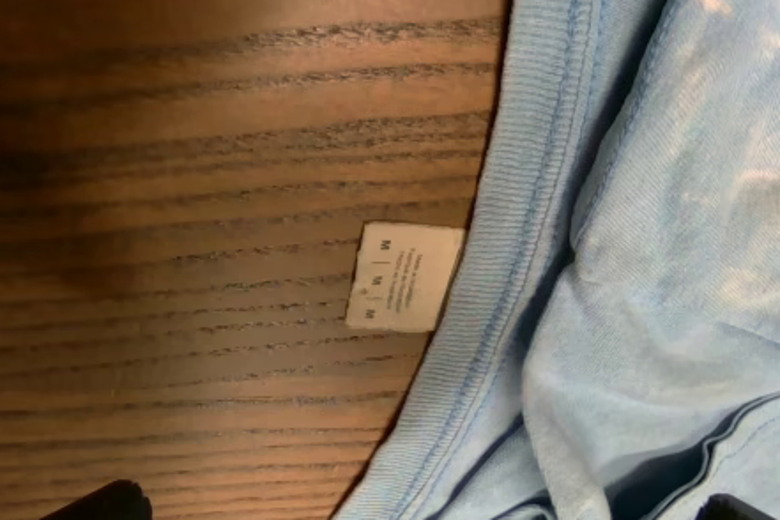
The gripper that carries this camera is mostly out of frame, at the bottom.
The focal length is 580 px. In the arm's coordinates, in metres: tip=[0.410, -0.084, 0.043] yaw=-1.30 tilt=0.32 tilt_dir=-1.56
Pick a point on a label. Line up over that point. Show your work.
Label: at (409, 253)
Where the gripper would land: (353, 343)
Error right in the picture ≈ 0.014 m
Error up in the picture ≈ 0.022 m
Picture right, in the arm's axes = (cos(yaw), sin(yaw)) = (cos(-1.30), sin(-1.30)) = (0.267, -0.964)
Picture up, in the arm's axes = (-sin(yaw), cos(yaw)) = (0.964, 0.267)
Move = error right × picture right + error up × picture up = 0.014 × (0.267, -0.964) + 0.022 × (0.964, 0.267) = (0.025, -0.008) m
New position = tip + move = (0.410, -0.084) + (0.025, -0.008) = (0.435, -0.092) m
Length of the move = √(0.025² + (-0.008)²) = 0.026 m
Lined up before moving (within 0.02 m)? 0.026 ≥ 0.02, so no
